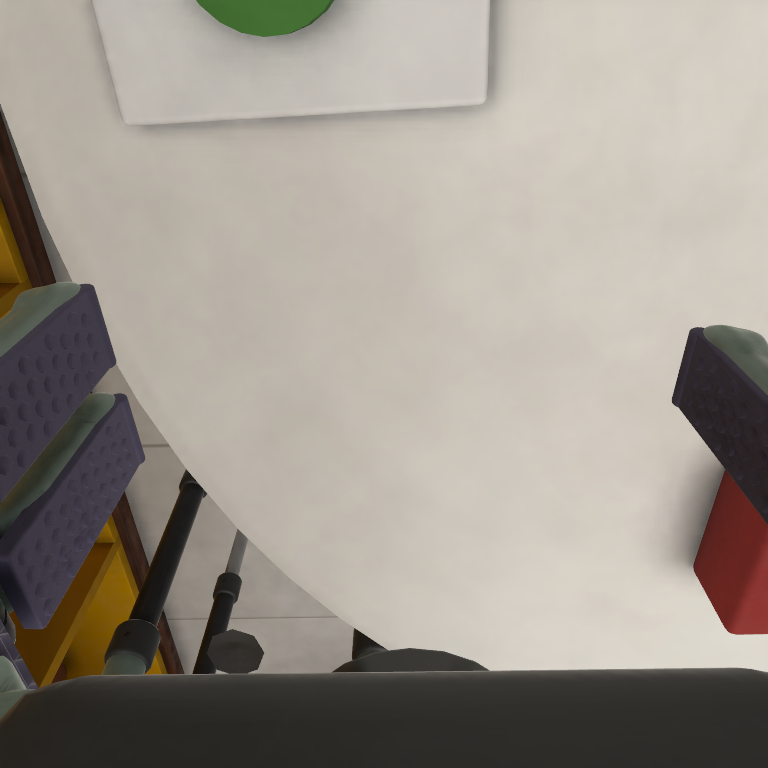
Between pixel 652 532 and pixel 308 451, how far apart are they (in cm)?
25.0

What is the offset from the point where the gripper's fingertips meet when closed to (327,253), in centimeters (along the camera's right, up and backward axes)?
(-3.4, 6.7, -19.8)

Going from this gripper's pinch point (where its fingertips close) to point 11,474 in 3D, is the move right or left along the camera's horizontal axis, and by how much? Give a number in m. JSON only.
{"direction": "left", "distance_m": 0.062}

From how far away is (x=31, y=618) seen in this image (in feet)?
0.34

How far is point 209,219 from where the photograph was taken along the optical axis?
32.1 cm

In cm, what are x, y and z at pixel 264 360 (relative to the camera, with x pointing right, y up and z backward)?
(-7.1, 1.4, -36.5)

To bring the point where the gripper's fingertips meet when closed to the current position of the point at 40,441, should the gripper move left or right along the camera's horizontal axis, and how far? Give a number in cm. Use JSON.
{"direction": "left", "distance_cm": 6.2}

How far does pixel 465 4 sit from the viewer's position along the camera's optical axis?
0.849 ft

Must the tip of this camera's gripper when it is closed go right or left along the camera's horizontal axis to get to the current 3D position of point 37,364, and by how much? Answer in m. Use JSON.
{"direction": "left", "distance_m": 0.061}

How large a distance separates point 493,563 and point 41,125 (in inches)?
15.34

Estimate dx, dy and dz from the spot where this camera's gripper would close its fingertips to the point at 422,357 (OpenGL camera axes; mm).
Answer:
(20, 13, -231)

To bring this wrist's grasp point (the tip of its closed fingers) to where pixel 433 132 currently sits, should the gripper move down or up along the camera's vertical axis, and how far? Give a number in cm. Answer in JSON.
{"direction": "up", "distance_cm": 11.9}

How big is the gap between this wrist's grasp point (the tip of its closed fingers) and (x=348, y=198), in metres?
0.21

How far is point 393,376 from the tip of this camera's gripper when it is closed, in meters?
0.24

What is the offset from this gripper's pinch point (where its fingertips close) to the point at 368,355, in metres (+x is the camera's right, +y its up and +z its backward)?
(-0.012, 0.014, -0.230)

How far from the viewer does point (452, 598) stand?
474 mm

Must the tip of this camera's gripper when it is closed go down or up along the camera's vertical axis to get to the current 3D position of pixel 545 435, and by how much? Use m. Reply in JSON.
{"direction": "down", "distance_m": 0.036}

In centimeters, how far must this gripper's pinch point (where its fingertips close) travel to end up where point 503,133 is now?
21.1

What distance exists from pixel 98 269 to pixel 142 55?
0.12 m

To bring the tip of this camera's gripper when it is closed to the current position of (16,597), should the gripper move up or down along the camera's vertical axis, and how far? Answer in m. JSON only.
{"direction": "down", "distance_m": 0.038}
